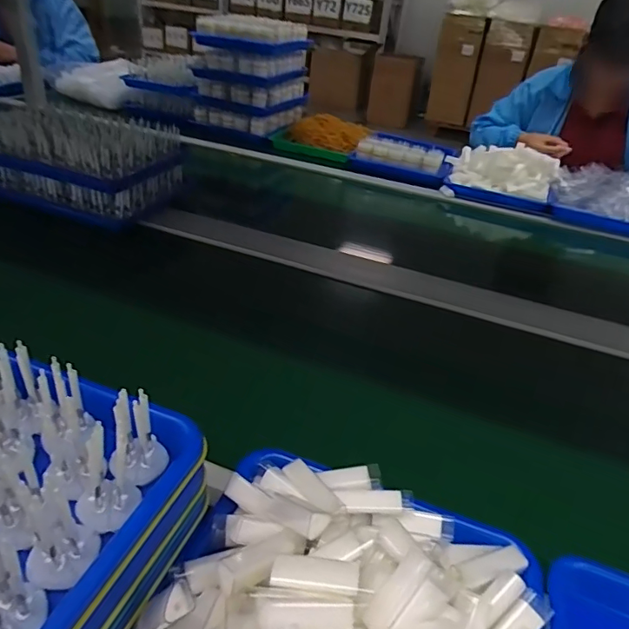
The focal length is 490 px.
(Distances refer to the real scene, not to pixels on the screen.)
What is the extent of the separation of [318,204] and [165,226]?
33.26 inches

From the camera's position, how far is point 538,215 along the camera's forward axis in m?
1.088

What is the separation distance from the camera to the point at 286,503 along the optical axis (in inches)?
15.49

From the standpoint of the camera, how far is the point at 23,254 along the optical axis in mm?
877

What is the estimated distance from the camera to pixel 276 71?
4.380 ft

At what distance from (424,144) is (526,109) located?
0.430 m

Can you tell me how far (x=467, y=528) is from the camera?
39.6 centimetres

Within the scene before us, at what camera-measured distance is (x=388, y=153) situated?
1.226 metres

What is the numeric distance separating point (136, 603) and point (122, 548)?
55 mm

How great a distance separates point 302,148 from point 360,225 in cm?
54.2

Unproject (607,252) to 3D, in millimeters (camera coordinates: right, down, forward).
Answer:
(662, -140, 1114)

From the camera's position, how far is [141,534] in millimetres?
285

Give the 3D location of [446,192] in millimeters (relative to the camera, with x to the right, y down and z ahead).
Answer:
(308, -284, 1148)

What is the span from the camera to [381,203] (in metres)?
1.432

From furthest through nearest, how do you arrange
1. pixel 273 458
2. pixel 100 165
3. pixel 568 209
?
pixel 568 209
pixel 100 165
pixel 273 458

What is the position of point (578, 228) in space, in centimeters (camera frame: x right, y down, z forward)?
(57.0, -18.7, 106.6)

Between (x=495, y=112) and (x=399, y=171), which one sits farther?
(x=495, y=112)

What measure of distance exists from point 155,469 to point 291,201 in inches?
56.71

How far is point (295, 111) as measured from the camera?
151.1 cm

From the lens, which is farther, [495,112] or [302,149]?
[495,112]

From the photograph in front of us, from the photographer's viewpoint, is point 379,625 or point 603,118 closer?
point 379,625

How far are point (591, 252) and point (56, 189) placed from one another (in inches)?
45.10

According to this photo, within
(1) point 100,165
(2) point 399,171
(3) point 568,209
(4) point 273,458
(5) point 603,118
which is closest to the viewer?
(4) point 273,458
